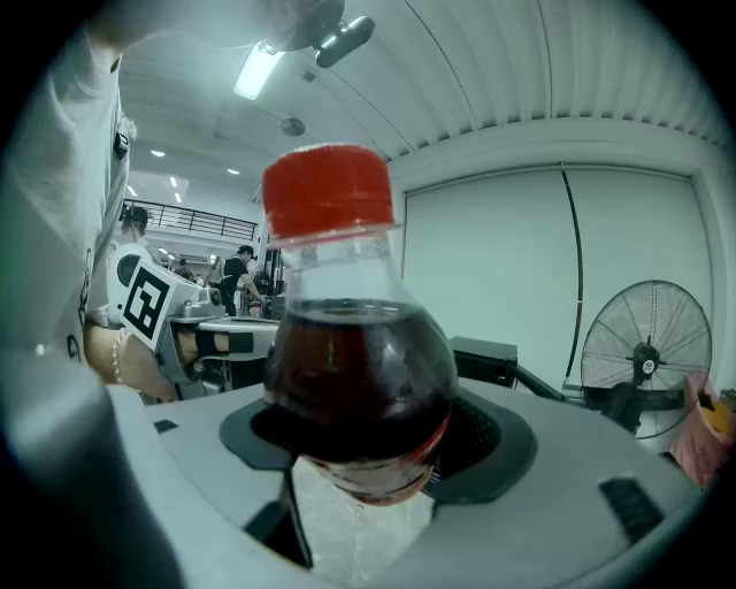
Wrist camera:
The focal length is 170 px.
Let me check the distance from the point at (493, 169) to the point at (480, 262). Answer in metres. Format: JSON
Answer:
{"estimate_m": 0.953}
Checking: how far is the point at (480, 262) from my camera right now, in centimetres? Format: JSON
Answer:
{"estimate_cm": 144.7}
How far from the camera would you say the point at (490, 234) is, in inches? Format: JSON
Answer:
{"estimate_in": 54.2}
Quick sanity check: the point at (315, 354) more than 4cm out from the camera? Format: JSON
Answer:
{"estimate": true}
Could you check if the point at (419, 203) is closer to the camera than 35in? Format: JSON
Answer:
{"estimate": false}
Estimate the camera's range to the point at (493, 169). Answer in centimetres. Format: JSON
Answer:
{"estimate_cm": 127.0}
